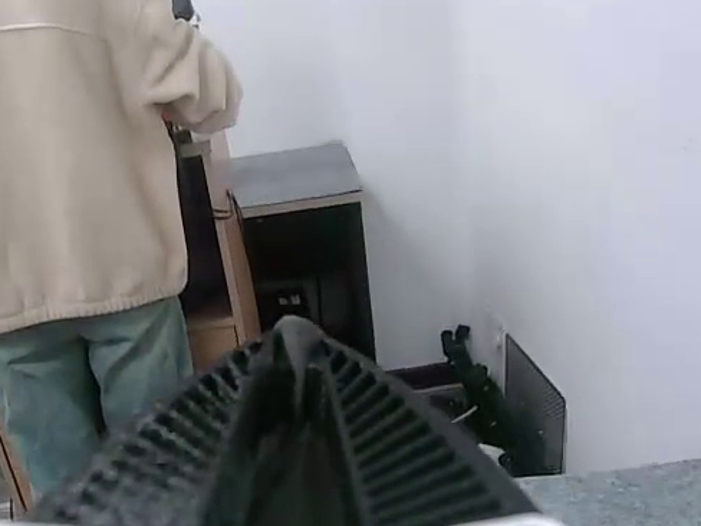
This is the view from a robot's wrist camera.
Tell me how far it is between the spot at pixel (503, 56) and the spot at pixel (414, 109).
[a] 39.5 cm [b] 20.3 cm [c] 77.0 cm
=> a
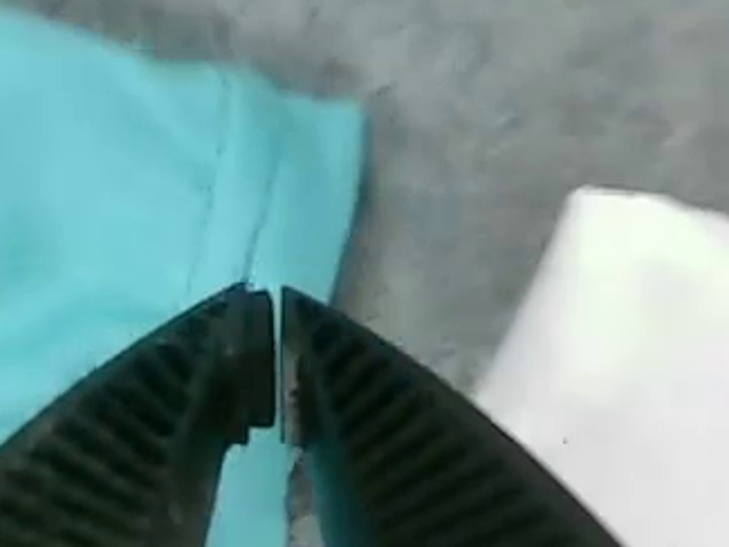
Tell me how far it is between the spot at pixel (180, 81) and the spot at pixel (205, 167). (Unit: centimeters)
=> 1.4 cm
